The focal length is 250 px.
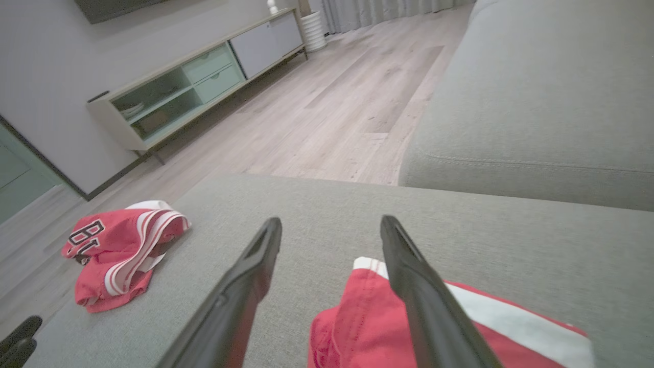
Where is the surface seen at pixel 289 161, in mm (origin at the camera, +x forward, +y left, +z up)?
(1250, 187, 212)

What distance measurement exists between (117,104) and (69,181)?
23.67 inches

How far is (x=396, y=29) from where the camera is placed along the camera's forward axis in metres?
2.60

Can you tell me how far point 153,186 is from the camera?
60.58 inches

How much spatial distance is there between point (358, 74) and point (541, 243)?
1.94 metres

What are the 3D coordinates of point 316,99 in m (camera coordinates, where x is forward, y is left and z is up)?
(1.757, 0.078, 0.732)

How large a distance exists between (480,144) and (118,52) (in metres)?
2.32

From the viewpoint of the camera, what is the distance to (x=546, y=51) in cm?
51.3

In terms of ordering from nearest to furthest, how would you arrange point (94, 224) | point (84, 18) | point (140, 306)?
point (140, 306) < point (94, 224) < point (84, 18)

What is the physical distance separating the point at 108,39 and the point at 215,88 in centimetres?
72.0

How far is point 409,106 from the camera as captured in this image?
128.3cm

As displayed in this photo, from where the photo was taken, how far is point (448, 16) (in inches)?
93.60

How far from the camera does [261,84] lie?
2543mm

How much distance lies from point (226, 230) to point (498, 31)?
89.1 centimetres

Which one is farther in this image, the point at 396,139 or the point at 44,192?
the point at 44,192

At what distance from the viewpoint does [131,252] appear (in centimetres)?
36.2

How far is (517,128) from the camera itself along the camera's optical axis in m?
0.39

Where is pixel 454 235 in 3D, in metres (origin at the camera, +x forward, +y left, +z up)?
(0.260, -0.133, -0.032)

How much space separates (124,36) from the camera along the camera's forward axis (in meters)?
1.68

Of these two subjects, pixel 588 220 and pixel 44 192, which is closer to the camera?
pixel 588 220

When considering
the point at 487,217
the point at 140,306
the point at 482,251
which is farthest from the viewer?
the point at 140,306

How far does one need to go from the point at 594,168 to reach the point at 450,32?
2244 mm

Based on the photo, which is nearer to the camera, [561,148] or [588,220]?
[588,220]
